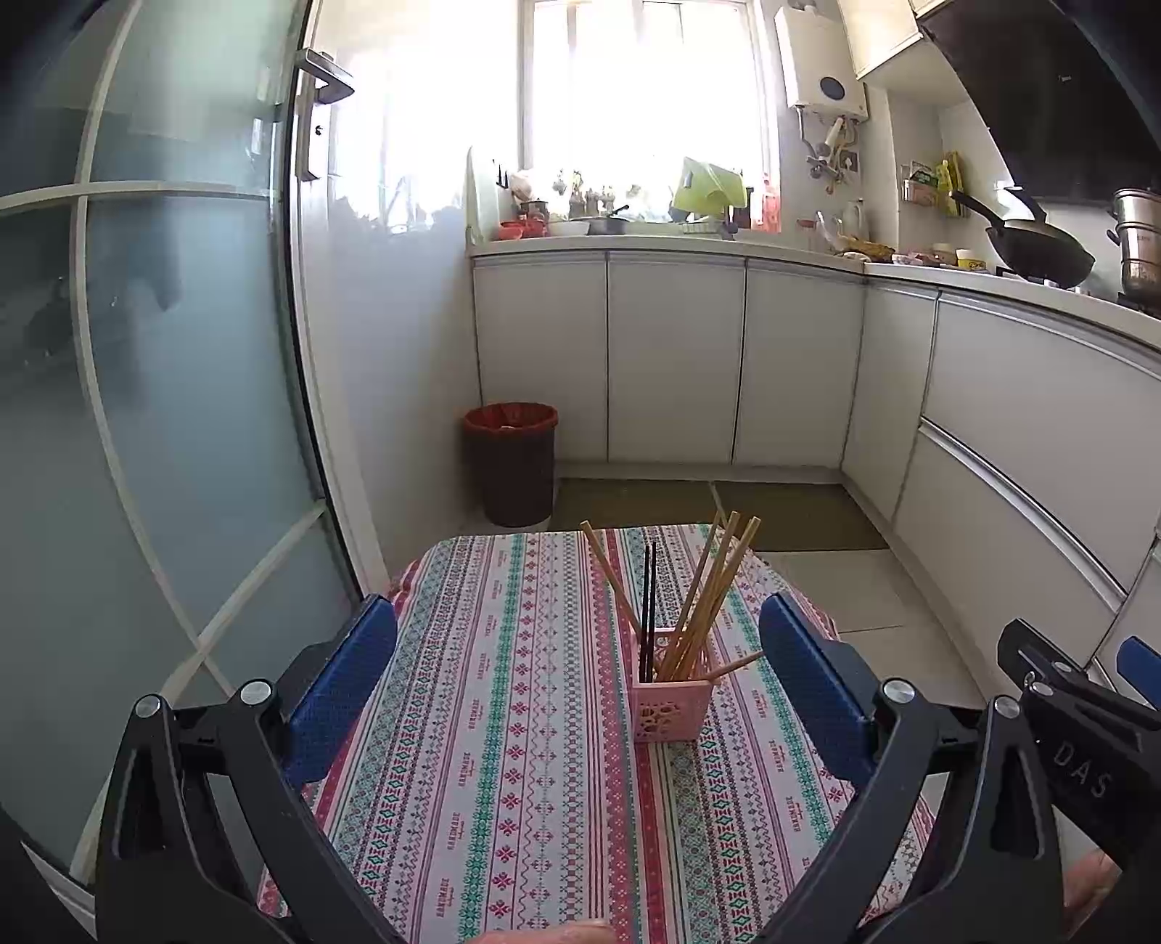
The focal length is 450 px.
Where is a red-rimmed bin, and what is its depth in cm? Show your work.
Pixel: (510, 465)
Opposite edges: (469, 465), (555, 465)
Size in the image = 555 - 469 = 86 px
Actual size ≈ 24.1 cm
Distance = focal length * actual size / size in the image = 450 * 24.1 / 86 = 126.1 cm
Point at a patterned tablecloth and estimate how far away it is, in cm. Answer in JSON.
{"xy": [509, 727], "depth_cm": 41.6}
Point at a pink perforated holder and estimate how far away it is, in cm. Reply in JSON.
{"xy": [670, 706], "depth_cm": 36.7}
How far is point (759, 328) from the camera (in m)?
1.201
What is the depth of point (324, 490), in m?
0.477
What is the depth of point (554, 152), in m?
1.538
